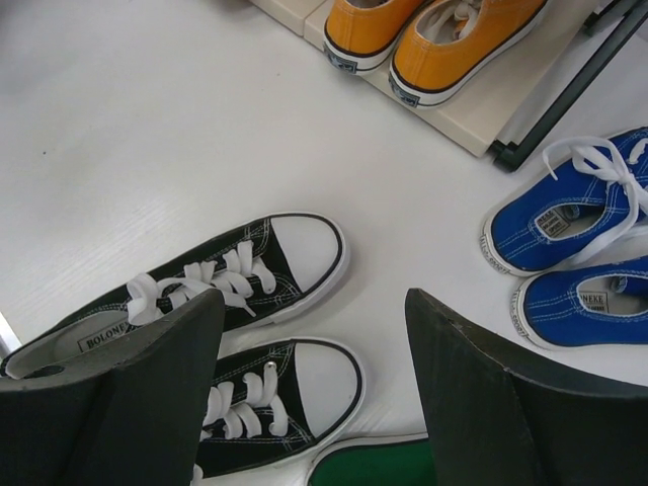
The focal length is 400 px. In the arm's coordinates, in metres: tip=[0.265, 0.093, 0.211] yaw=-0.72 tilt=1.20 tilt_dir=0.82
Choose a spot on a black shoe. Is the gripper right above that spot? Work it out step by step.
Black shoe: at (285, 397)
Where the gripper would land: (301, 342)
Error right in the image ~ -0.010 m
Error up in the image ~ -0.040 m
Image right, in the arm's axes = (cos(yaw), sin(yaw)) = (cos(-0.72), sin(-0.72)) = (0.752, -0.659)
Image up, in the arm's axes = (-sin(yaw), cos(yaw)) = (0.659, 0.752)
Move = error right * image right + error up * image up = -0.010 * (0.752, -0.659) + (-0.040) * (0.659, 0.752) = (-0.034, -0.023) m
Target = tip + move = (0.265, 0.093) + (-0.034, -0.023) = (0.231, 0.070) m
Length of the move = sqrt((-0.034)**2 + (-0.023)**2) = 0.041 m
Lined up (within 0.02 m)? 0.041 >= 0.02, so no
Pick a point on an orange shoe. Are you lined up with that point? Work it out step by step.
Orange shoe: at (478, 27)
Where the gripper would land: (301, 342)
Error right in the image ~ 0.148 m
Error up in the image ~ 0.263 m
Image right, in the arm's axes = (cos(yaw), sin(yaw)) = (cos(-0.72), sin(-0.72)) = (0.752, -0.659)
Image up, in the arm's axes = (-sin(yaw), cos(yaw)) = (0.659, 0.752)
Move = error right * image right + error up * image up = 0.148 * (0.752, -0.659) + 0.263 * (0.659, 0.752) = (0.285, 0.100) m
Target = tip + move = (0.265, 0.093) + (0.285, 0.100) = (0.550, 0.193) m
Length of the move = sqrt(0.285**2 + 0.100**2) = 0.302 m
Lined up (within 0.02 m)? 0.302 >= 0.02, so no
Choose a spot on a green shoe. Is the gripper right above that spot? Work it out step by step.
Green shoe: at (368, 461)
Where the gripper would land: (301, 342)
Error right in the image ~ 0.049 m
Error up in the image ~ -0.083 m
Image right, in the arm's axes = (cos(yaw), sin(yaw)) = (cos(-0.72), sin(-0.72)) = (0.752, -0.659)
Image up, in the arm's axes = (-sin(yaw), cos(yaw)) = (0.659, 0.752)
Move = error right * image right + error up * image up = 0.049 * (0.752, -0.659) + (-0.083) * (0.659, 0.752) = (-0.018, -0.095) m
Target = tip + move = (0.265, 0.093) + (-0.018, -0.095) = (0.247, -0.002) m
Length of the move = sqrt((-0.018)**2 + (-0.095)**2) = 0.097 m
Lined up (within 0.02 m)? 0.097 >= 0.02, so no
